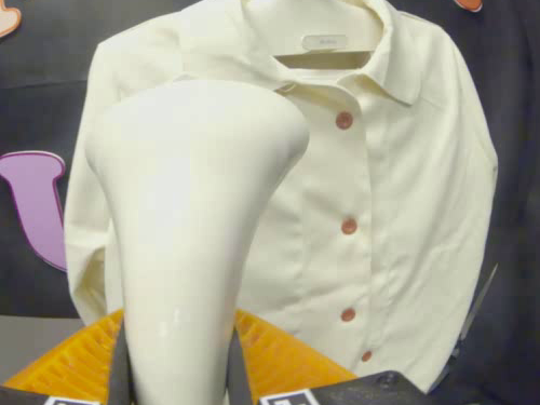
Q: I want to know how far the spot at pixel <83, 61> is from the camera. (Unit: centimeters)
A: 46.2cm.
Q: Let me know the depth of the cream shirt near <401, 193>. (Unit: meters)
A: 0.300m.
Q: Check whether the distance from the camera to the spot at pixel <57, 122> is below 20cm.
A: No.
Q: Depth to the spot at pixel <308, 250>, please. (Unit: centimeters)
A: 28.0cm.
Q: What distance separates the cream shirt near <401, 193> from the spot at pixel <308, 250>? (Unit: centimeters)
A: 10.0cm.
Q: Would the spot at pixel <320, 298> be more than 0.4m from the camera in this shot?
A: No.
